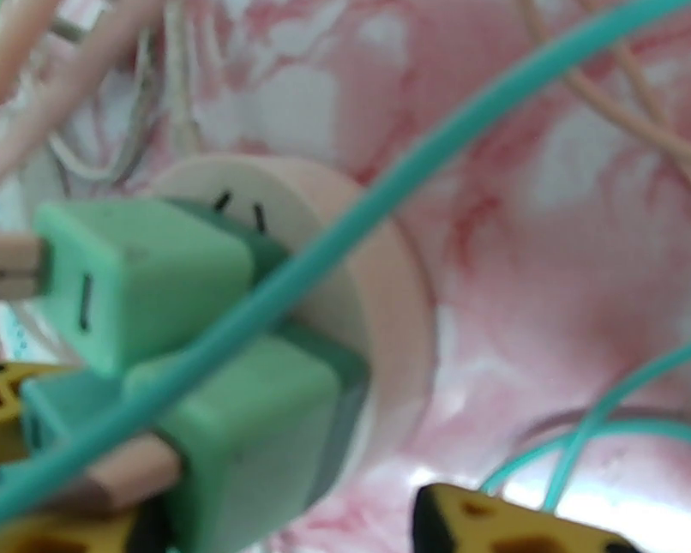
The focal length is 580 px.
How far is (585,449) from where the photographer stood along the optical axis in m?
0.119

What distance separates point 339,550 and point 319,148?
12.7 centimetres

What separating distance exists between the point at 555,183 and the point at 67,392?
123mm

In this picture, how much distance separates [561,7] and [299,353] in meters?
0.093

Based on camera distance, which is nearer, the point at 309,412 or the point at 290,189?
the point at 309,412

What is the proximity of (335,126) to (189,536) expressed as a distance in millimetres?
110

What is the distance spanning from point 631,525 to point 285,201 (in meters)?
0.115

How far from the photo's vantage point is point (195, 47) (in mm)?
185

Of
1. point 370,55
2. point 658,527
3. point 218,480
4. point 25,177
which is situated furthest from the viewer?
point 25,177

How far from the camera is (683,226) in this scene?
0.100 meters

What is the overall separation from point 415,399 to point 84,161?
0.195 metres

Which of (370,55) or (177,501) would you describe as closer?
(177,501)

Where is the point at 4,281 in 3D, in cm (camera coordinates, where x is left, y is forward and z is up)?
(6.8, 10.1, -0.2)

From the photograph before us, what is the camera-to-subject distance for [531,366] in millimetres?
126

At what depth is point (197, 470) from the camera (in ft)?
0.278

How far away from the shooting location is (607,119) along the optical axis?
0.107 metres

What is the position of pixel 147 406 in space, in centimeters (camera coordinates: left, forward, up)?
(2.5, 6.8, -1.7)

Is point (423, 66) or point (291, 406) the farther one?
point (423, 66)

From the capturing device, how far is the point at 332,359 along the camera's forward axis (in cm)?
11.5

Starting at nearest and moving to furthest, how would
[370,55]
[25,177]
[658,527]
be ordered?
[658,527] < [370,55] < [25,177]

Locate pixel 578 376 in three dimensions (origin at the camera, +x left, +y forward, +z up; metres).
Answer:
(-0.053, 0.119, -0.023)

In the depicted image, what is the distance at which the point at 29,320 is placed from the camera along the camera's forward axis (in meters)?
0.217

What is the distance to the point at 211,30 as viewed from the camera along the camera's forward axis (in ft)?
0.588
